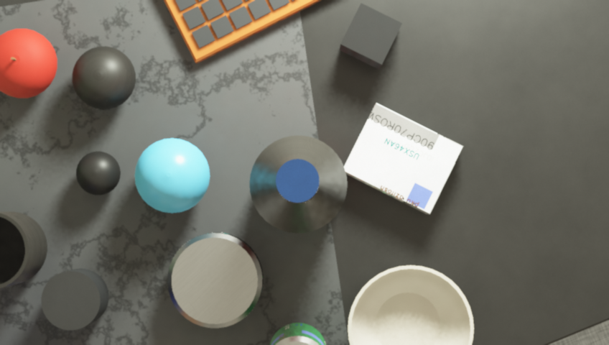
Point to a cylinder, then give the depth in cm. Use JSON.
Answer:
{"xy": [75, 299], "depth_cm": 113.6}

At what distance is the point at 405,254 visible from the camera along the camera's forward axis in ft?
3.903

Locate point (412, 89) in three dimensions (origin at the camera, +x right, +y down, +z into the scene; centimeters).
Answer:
(10.0, -7.7, 119.4)

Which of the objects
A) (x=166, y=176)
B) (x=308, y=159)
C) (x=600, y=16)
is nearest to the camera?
(x=308, y=159)

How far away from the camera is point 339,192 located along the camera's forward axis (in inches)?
38.96

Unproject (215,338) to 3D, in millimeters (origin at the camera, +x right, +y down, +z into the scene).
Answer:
(-81, 152, 1185)

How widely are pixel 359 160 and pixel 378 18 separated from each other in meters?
0.128

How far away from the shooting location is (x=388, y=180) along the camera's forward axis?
116.2cm

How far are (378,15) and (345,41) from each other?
3.7 centimetres

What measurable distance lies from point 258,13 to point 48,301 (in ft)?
1.048

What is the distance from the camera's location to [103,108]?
1.160 metres

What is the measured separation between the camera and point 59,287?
1136 mm

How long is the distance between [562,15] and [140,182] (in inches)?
16.42

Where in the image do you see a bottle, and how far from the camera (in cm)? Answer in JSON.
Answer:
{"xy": [298, 184], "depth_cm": 88.8}

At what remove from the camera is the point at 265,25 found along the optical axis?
118.1 cm

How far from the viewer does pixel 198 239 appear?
1.154 m

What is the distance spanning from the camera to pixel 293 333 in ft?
3.530

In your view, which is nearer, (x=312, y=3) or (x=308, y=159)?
(x=308, y=159)

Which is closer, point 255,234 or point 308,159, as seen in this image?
point 308,159
